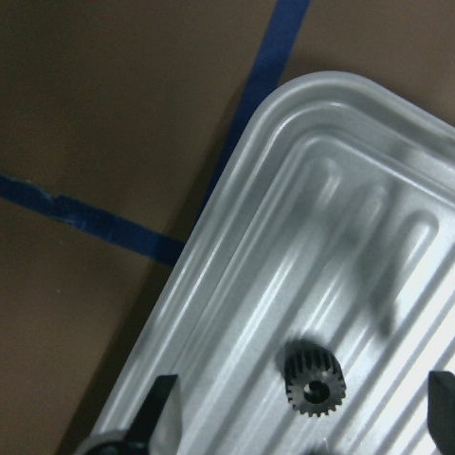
To slip past the gear @ (315, 379) without contact, should the gripper travel along the right or left part of the frame?

left

Panning which way, left or right, would bring the gear @ (315, 379) through the centre of the view before it exits?

right

